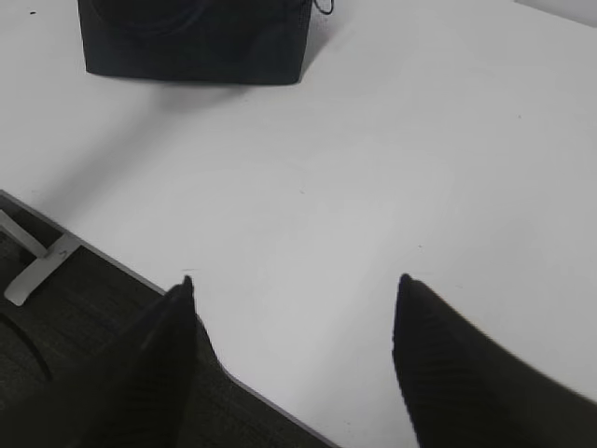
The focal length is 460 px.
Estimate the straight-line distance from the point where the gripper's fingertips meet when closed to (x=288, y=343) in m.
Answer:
0.224

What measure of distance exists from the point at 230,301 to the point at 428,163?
8.95 inches

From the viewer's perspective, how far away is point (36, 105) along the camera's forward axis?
47.9 centimetres

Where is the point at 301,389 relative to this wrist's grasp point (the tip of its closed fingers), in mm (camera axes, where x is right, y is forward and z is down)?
(2, 192, 99)

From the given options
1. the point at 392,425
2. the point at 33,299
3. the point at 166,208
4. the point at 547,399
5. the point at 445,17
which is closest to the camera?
the point at 547,399

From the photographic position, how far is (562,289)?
363 mm

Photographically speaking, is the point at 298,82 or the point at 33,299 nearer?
the point at 298,82

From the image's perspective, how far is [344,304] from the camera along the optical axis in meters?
0.352

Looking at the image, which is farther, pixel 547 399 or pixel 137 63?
pixel 137 63

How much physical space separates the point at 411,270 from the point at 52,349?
0.929m

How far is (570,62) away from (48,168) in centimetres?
57.5

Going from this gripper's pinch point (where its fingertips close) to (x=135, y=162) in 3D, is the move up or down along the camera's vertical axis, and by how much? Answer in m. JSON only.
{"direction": "up", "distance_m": 0.067}

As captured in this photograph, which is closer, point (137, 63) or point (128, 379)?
point (128, 379)

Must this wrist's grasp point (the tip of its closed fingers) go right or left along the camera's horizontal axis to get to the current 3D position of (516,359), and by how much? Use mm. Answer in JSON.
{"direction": "right", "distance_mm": 40}

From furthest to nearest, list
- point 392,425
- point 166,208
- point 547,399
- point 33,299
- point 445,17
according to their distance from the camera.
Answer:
point 33,299 → point 445,17 → point 166,208 → point 392,425 → point 547,399

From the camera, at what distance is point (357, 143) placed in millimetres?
454

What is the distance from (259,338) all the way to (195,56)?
0.301 metres

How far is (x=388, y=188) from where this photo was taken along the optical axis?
0.421 meters

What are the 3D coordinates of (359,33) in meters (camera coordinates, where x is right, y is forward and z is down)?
(0.072, 0.564, -0.213)

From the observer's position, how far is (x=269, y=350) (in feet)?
1.080

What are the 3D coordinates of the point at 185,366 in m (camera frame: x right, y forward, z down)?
(-0.027, 0.106, 0.037)

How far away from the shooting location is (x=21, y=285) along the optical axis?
1.077 m

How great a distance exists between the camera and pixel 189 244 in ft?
1.251

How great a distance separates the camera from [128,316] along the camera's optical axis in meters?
1.051

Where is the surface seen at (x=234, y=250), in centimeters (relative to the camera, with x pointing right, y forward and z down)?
(-5.4, 37.8, 3.6)

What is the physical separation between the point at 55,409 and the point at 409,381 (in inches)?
2.94

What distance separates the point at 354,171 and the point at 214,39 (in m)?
0.198
